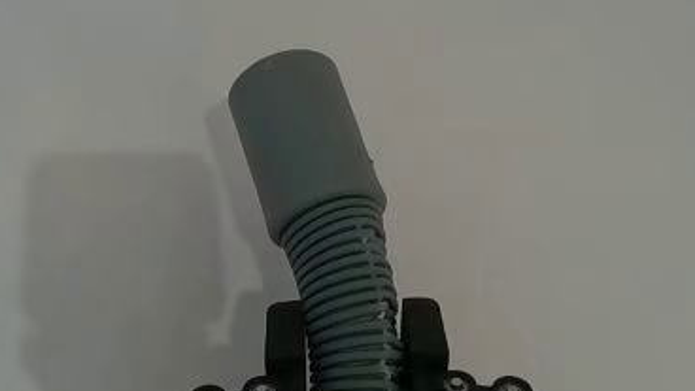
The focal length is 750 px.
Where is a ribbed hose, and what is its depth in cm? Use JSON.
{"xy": [333, 242], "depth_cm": 16.5}
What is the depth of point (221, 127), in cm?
22.4
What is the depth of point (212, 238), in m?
0.209
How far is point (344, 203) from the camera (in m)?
0.167
